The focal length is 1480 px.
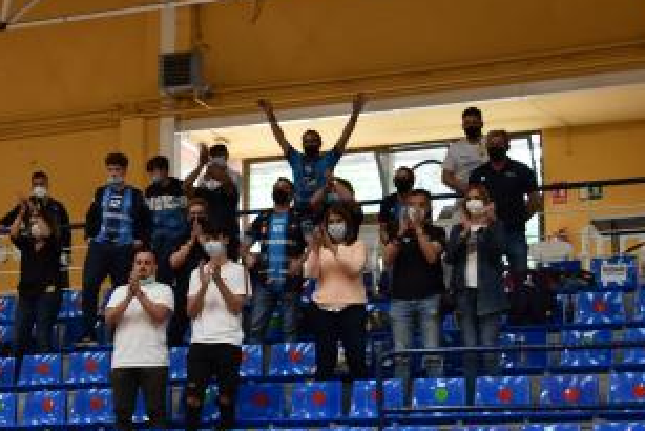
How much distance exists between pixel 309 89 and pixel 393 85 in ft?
3.01

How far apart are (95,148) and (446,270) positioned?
251 inches

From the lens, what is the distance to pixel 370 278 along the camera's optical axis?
41.4 ft

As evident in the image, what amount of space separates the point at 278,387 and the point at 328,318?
59 centimetres

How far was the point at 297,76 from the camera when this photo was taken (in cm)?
1572

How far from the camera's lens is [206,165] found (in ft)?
38.4

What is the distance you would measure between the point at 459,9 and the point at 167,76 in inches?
124

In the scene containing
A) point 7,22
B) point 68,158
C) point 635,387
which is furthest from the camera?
point 68,158

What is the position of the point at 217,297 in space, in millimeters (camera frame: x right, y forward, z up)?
(-691, 9713, -540)

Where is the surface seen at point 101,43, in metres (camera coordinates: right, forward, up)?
(-2.48, 16.59, 1.94)

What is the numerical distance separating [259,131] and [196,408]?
277 inches

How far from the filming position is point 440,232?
10.4 meters

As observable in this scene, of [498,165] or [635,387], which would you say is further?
[498,165]

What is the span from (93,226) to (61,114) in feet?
17.4

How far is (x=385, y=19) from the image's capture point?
50.8 feet

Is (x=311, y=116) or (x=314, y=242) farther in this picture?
(x=311, y=116)

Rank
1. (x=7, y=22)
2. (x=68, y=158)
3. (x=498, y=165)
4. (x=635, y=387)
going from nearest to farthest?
(x=635, y=387), (x=498, y=165), (x=7, y=22), (x=68, y=158)

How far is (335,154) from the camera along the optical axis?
38.0ft

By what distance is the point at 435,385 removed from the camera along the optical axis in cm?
973

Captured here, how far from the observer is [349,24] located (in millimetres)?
15591

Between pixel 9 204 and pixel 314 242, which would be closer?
pixel 314 242

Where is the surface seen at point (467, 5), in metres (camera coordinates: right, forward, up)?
(1.46, 15.16, 2.12)

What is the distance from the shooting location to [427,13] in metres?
15.3
